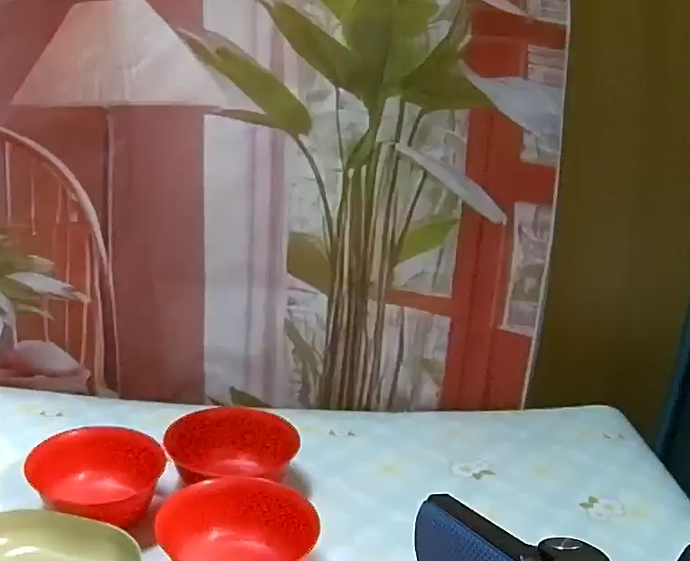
For my depth test, please say which of the surface at (544, 113) and the surface at (108, 454) is the farther object.
A. the surface at (108, 454)
B. the surface at (544, 113)
Answer: B.
What is the distance between the surface at (48, 149) and the surface at (544, 113), measured point to point?
A. 13.5 cm
B. 27.3 cm
C. 112.0 cm
D. 55.3 cm
Answer: D.
Compute the depth of the surface at (584, 337) in camera coordinates.
A. 82.0 cm
B. 33.6 cm
C. 52.5 cm
D. 128.0 cm
Answer: A.
What's the straight distance from the surface at (215, 290) over to the surface at (637, 436)?
A. 34.3 cm
B. 51.7 cm
C. 15.2 cm
D. 22.8 cm
Answer: B.
Please give distance of the surface at (108, 454) from the surface at (584, 337).
A. 122.7 cm
B. 58.4 cm
Answer: B.
How far into the scene is the surface at (637, 436), counting from the camera?
A. 9.8 cm
B. 36.8 cm
C. 71.5 cm
D. 19.0 cm
Answer: C.
